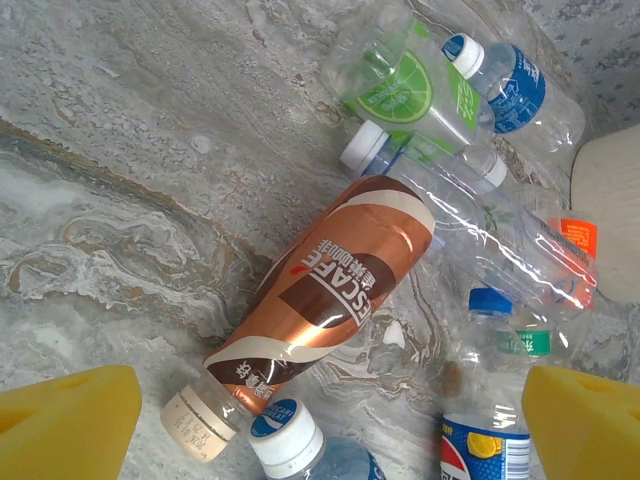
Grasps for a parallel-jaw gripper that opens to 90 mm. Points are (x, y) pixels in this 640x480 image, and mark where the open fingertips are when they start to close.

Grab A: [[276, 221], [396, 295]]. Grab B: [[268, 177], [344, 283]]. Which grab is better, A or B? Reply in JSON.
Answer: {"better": "A", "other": "finger_hits_object"}

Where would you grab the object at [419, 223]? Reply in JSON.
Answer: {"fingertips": [[256, 255], [339, 353]]}

